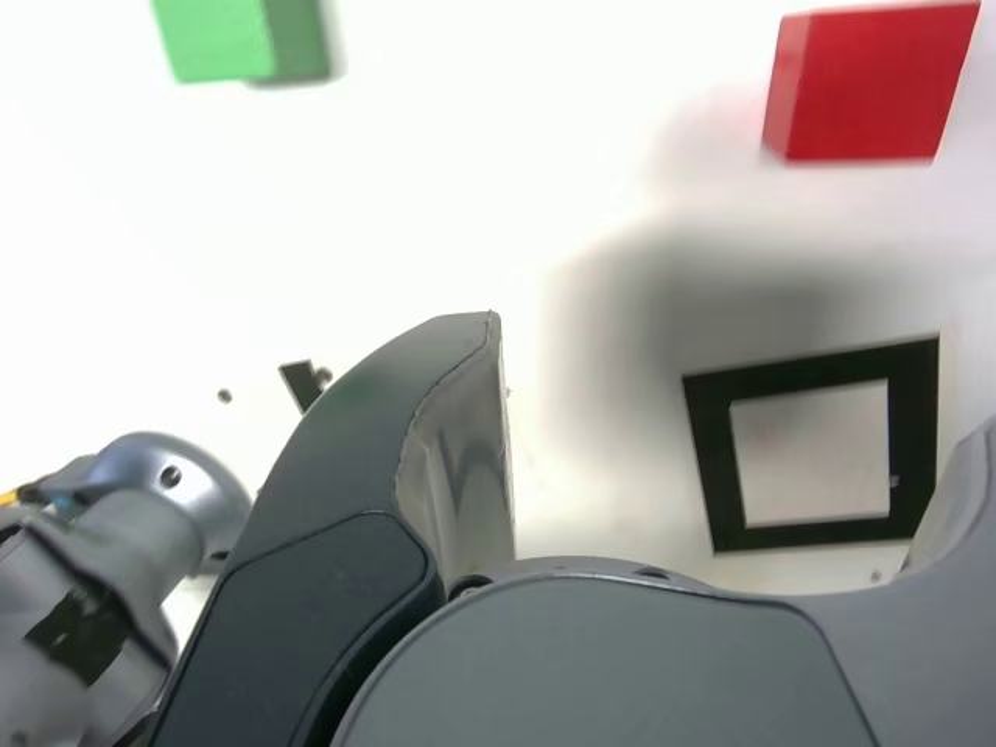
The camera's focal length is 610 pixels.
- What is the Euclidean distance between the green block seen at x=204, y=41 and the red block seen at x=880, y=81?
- About 206 millimeters.
